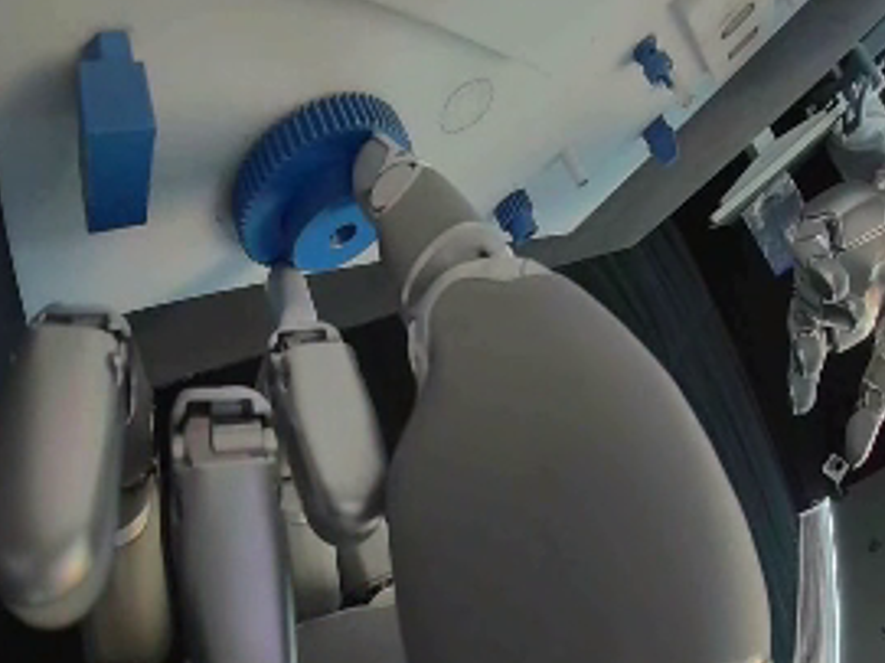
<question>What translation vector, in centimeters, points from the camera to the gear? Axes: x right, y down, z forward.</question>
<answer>(-2.5, -3.7, 11.8)</answer>
